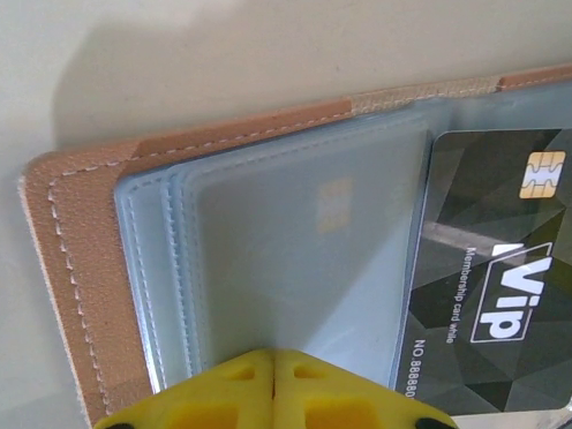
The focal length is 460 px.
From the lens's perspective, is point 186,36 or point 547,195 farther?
point 547,195

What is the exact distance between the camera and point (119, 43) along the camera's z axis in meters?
0.063

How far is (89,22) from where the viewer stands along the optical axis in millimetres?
60

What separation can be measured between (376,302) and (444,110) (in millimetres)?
47

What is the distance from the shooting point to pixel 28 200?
6.3 centimetres

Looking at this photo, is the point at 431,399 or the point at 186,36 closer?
the point at 186,36

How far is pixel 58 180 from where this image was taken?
6.4 cm

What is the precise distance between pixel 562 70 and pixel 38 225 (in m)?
0.128

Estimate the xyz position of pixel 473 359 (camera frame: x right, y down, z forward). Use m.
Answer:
(0.052, 0.041, 0.130)

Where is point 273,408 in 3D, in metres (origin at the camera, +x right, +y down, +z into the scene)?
(-0.002, 0.029, 0.068)

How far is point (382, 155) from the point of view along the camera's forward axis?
9.1 cm

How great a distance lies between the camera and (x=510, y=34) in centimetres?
10.9

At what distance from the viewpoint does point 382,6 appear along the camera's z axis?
0.281ft

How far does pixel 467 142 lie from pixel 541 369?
80mm

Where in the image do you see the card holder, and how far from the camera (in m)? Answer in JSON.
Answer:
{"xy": [266, 240], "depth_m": 0.083}

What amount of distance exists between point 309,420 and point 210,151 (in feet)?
0.151

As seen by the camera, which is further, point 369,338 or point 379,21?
point 369,338

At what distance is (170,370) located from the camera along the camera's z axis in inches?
3.33
